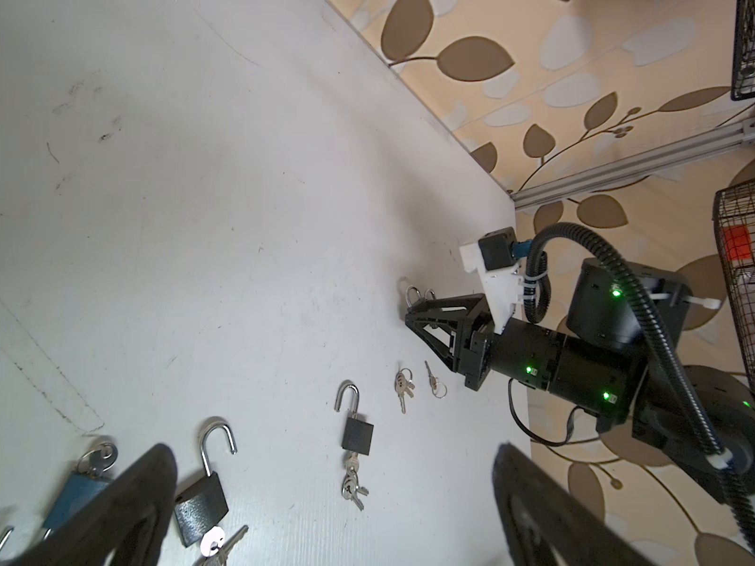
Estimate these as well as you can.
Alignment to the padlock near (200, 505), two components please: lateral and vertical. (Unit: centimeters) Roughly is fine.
9 to the left / 13 down
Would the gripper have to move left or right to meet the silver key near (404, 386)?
right
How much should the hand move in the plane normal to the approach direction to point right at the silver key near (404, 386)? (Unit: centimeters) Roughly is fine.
9 to the right / 19 down
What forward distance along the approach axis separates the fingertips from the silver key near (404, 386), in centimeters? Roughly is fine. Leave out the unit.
23
